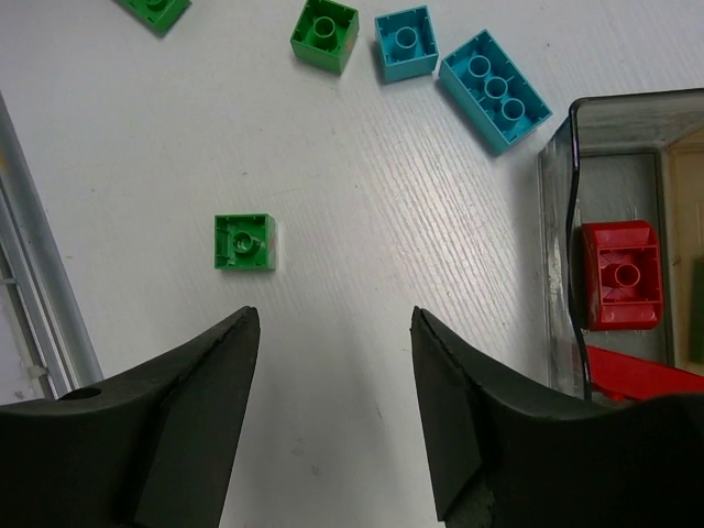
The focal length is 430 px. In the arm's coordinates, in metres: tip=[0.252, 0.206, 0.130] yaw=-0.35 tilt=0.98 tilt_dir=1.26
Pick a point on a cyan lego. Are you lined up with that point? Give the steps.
Cyan lego: at (480, 76)
Going straight down, the gripper lands at: (351, 314)
Gap right in the picture ≈ 0.073 m
Gap up in the picture ≈ 0.137 m
Picture right, in the arm's axes = (cos(yaw), sin(yaw)) = (cos(-0.35), sin(-0.35)) = (0.939, -0.343)
Picture up, in the arm's axes = (-sin(yaw), cos(yaw)) = (0.343, 0.939)
Move = gap right × picture right + gap up × picture up = 0.073 × (0.939, -0.343) + 0.137 × (0.343, 0.939) = (0.116, 0.104) m
Target = tip + move = (0.252, 0.206) + (0.116, 0.104) = (0.368, 0.310) m
Distance to move = √(0.116² + 0.104²) = 0.156 m
Lined up (within 0.02 m)? 0.156 ≥ 0.02, so no
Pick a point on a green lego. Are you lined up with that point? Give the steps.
Green lego: at (323, 37)
Going straight down, the gripper lands at: (351, 314)
Gap right in the picture ≈ -0.017 m
Gap up in the picture ≈ 0.163 m
Picture right, in the arm's axes = (cos(yaw), sin(yaw)) = (cos(-0.35), sin(-0.35)) = (0.939, -0.343)
Picture up, in the arm's axes = (-sin(yaw), cos(yaw)) = (0.343, 0.939)
Move = gap right × picture right + gap up × picture up = -0.017 × (0.939, -0.343) + 0.163 × (0.343, 0.939) = (0.040, 0.159) m
Target = tip + move = (0.252, 0.206) + (0.040, 0.159) = (0.292, 0.365) m
Distance to move = √(0.040² + 0.159²) = 0.164 m
Lined up (within 0.02 m)? 0.164 ≥ 0.02, so no
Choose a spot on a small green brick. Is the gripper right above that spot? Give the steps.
Small green brick: at (245, 237)
Going straight down, the gripper lands at: (351, 314)
Gap right in the picture ≈ -0.063 m
Gap up in the picture ≈ 0.045 m
Picture right, in the arm's axes = (cos(yaw), sin(yaw)) = (cos(-0.35), sin(-0.35)) = (0.939, -0.343)
Picture up, in the arm's axes = (-sin(yaw), cos(yaw)) = (0.343, 0.939)
Move = gap right × picture right + gap up × picture up = -0.063 × (0.939, -0.343) + 0.045 × (0.343, 0.939) = (-0.044, 0.064) m
Target = tip + move = (0.252, 0.206) + (-0.044, 0.064) = (0.208, 0.270) m
Distance to move = √((-0.044)² + 0.064²) = 0.078 m
Lined up (within 0.02 m)? 0.078 ≥ 0.02, so no
